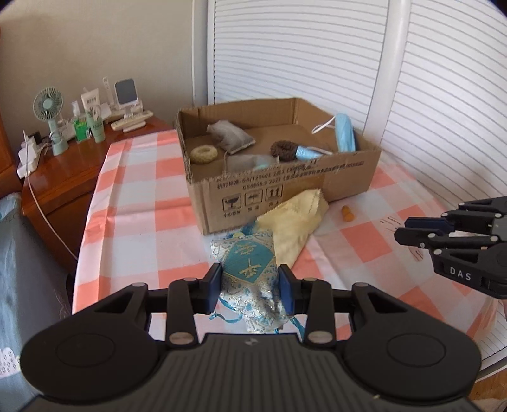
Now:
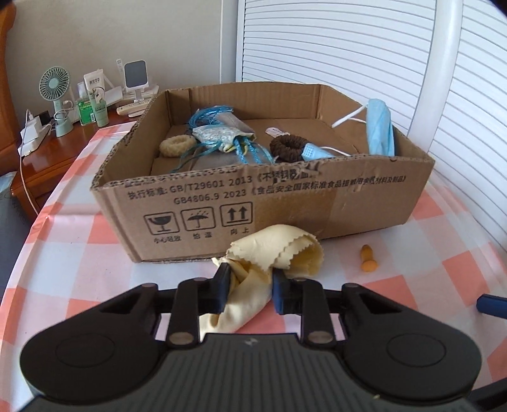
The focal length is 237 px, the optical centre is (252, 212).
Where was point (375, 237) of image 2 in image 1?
[350, 200]
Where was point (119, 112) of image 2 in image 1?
[114, 127]
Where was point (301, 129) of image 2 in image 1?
[286, 133]
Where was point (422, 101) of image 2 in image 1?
[375, 100]
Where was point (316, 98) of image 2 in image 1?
[292, 108]
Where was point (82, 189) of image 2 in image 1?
[126, 193]
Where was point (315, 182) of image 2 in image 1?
[314, 170]
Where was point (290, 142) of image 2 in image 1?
[284, 145]
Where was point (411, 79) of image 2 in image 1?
[365, 83]
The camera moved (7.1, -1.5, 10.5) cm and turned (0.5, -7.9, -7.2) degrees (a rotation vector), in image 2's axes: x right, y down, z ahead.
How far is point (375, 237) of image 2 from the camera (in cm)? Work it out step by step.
Match in image 1: (350, 200)
Lens distortion: too large to triangulate
Estimated depth ≈ 19.7 cm
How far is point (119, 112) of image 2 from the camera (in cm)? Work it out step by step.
Match in image 1: (114, 127)
Lens distortion: too large to triangulate
Estimated depth ≈ 51.8 cm
